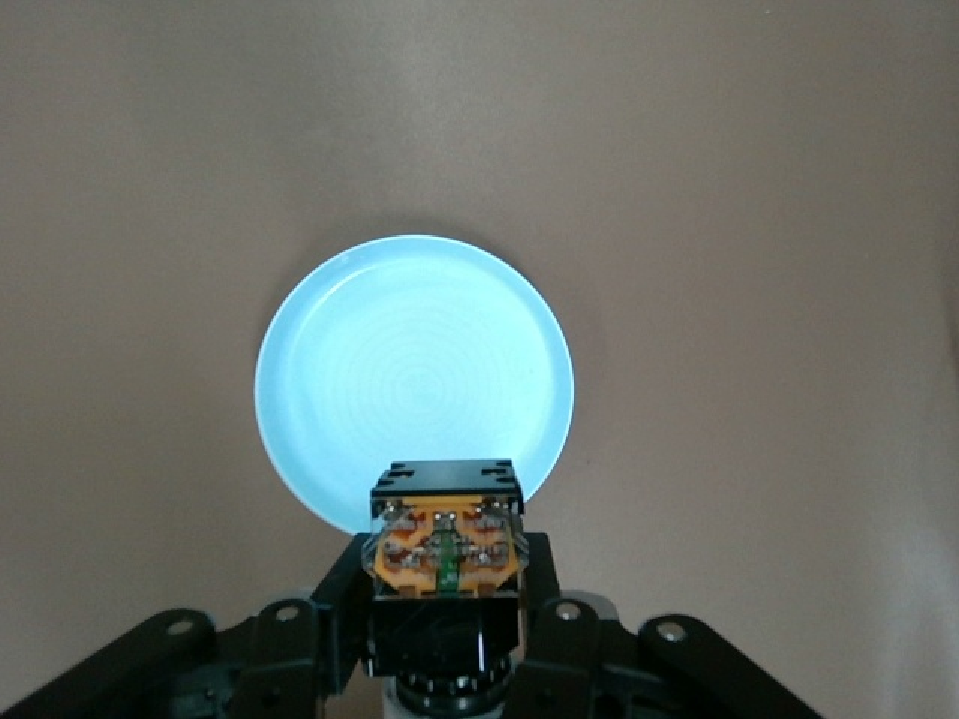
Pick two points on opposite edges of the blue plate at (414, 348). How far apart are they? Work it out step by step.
Real size ≈ 18.5 cm
Edges: (256, 408), (566, 346)
Size in the image = √((566 − 256)² + (408 − 346)²) = 316 px
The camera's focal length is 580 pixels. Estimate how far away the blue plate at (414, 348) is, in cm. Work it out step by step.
Distance = focal length × real size / size in the image = 580 × 18.5 / 316 = 34.0 cm
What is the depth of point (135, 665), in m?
0.10
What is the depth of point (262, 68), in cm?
32.0
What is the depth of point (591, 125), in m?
0.34
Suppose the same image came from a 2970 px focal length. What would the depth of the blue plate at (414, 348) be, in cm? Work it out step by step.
Distance = focal length × real size / size in the image = 2970 × 18.5 / 316 = 173.9 cm
